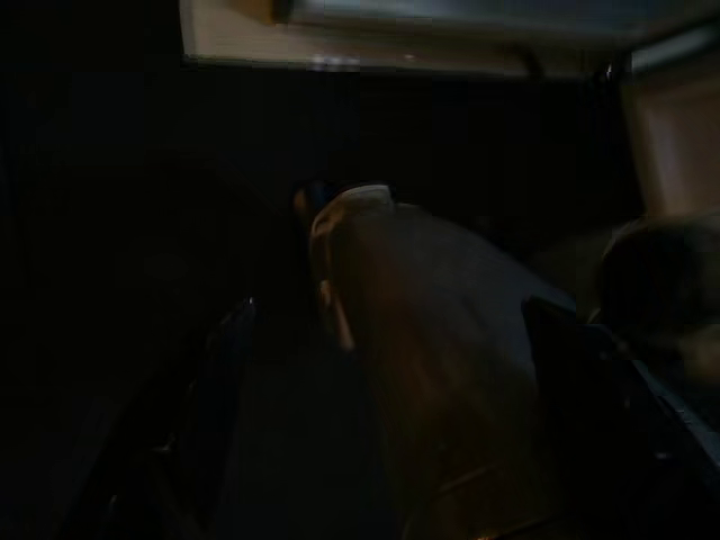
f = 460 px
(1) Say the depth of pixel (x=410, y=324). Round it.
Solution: The camera is 13 centimeters from pixel (x=410, y=324).
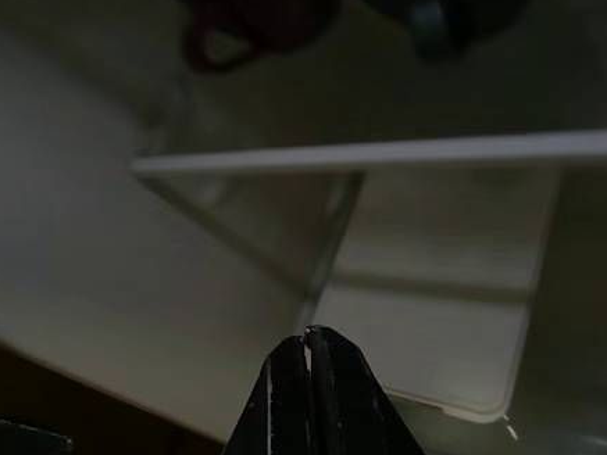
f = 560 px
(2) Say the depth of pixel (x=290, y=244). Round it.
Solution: The camera is 47 centimeters from pixel (x=290, y=244).
